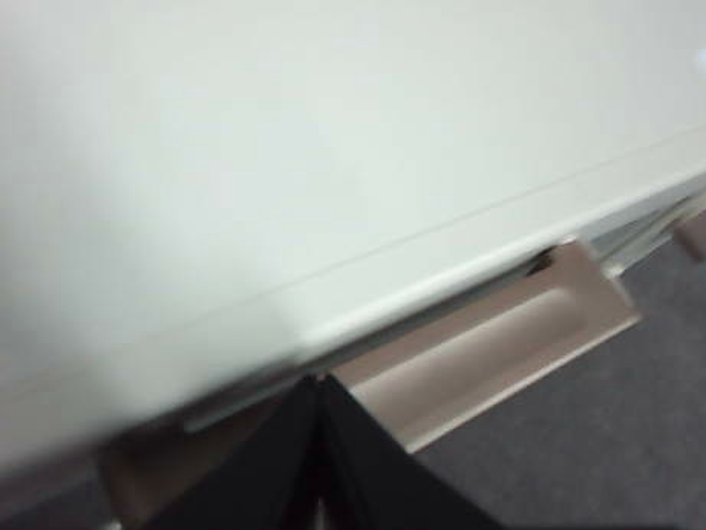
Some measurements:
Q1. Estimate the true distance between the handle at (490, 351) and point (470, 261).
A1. ~2.3 cm

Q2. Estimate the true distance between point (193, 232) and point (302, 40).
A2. ~6.7 cm

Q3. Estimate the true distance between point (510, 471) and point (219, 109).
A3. ~27.8 cm

